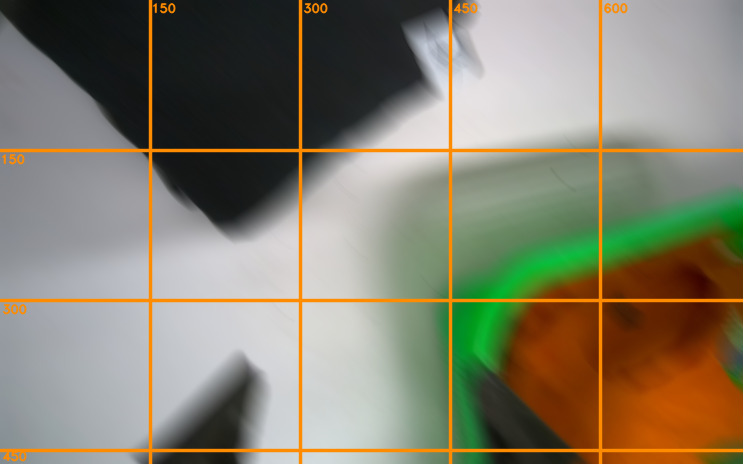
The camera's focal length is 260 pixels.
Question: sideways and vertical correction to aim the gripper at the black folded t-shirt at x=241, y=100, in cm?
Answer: Left by 9.1 centimeters, up by 8.0 centimeters.

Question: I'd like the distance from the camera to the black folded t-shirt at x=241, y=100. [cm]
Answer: Around 18.6 centimeters.

